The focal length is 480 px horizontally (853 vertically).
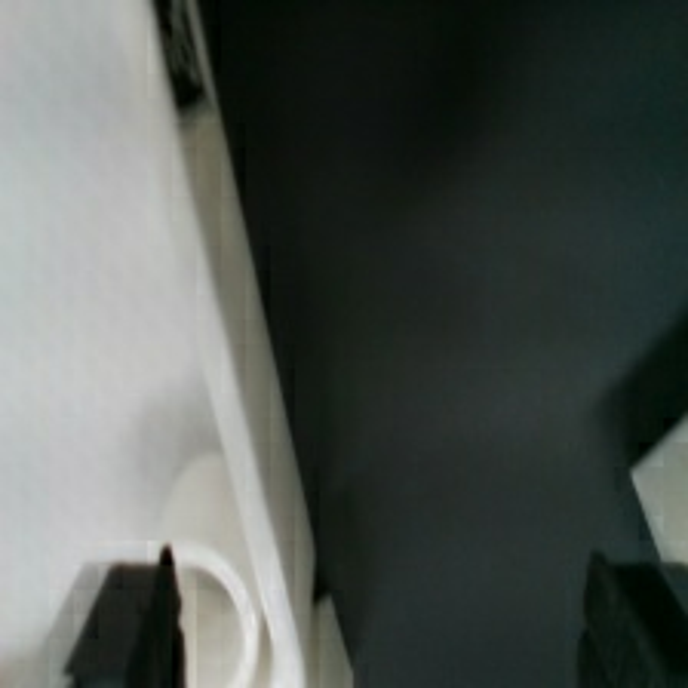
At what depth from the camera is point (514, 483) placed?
0.155 m

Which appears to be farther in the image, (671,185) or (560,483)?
(560,483)

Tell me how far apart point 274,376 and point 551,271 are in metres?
0.083

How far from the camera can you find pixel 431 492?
0.156 m

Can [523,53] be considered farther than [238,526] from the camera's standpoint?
No

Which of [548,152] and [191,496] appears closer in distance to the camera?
[548,152]

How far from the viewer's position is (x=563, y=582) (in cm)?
16.3

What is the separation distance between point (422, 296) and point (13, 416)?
128mm

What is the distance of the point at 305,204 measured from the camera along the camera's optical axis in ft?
0.449

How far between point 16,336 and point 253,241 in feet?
0.242

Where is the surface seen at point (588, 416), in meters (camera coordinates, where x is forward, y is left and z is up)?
(0.150, -0.074, -0.013)

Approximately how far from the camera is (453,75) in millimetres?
129

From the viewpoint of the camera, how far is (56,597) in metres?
0.166

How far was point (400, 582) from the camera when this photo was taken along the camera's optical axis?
0.163m

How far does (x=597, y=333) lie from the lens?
14.4 cm

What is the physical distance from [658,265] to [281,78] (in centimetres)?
11.1

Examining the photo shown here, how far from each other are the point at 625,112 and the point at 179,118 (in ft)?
0.393

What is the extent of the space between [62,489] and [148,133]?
74 millimetres

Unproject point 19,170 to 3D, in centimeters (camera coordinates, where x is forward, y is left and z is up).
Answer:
(13.4, 9.1, 2.6)

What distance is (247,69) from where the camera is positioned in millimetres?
129

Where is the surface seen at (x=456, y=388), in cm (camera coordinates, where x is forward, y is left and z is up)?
(14.8, -3.3, -0.9)
